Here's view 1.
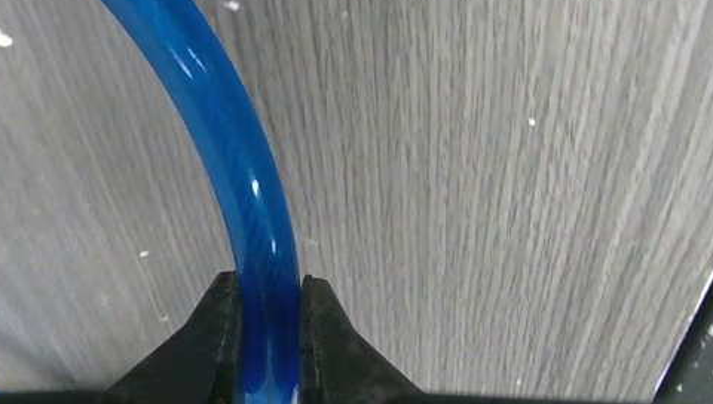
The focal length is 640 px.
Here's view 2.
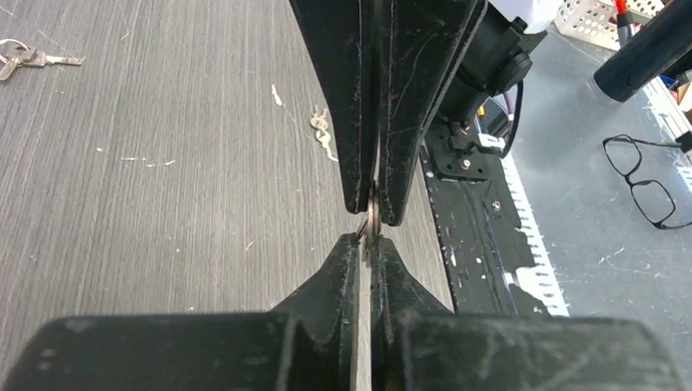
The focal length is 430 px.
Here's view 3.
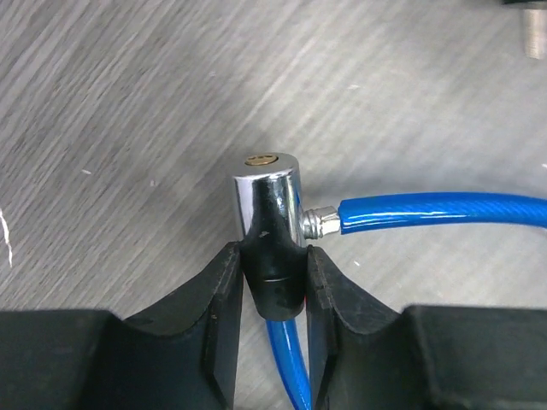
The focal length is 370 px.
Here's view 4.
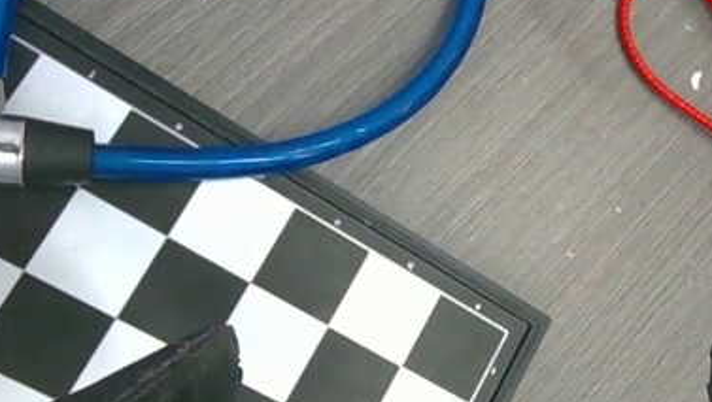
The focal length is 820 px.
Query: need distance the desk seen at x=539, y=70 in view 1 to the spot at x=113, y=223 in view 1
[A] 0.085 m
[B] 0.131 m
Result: [B] 0.131 m
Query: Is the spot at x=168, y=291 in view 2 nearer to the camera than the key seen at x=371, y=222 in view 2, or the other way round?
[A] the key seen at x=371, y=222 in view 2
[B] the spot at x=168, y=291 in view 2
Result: [A] the key seen at x=371, y=222 in view 2
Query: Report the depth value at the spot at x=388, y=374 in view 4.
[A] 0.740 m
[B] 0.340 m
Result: [B] 0.340 m
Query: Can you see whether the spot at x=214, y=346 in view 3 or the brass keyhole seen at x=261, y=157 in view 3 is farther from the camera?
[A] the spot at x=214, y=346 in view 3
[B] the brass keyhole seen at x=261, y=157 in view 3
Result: [B] the brass keyhole seen at x=261, y=157 in view 3
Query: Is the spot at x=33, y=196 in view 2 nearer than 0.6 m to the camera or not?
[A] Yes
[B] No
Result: [A] Yes
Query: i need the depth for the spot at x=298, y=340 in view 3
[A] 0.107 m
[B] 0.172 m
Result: [B] 0.172 m
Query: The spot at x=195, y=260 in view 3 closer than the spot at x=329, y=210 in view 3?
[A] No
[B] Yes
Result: [A] No
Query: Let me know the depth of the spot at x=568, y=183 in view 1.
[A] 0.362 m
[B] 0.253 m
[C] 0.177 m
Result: [C] 0.177 m
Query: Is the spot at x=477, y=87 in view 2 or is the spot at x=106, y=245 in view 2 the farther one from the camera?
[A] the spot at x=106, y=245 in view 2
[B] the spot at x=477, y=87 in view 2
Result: [B] the spot at x=477, y=87 in view 2
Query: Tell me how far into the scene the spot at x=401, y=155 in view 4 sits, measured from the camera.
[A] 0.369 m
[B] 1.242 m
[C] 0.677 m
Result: [A] 0.369 m
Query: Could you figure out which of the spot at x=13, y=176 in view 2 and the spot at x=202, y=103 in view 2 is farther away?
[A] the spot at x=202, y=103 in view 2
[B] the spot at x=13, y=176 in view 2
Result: [A] the spot at x=202, y=103 in view 2
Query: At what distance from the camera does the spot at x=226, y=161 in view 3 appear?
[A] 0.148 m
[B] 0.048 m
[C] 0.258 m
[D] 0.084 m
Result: [A] 0.148 m
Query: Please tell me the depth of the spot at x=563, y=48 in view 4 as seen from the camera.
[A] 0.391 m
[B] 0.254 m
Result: [A] 0.391 m
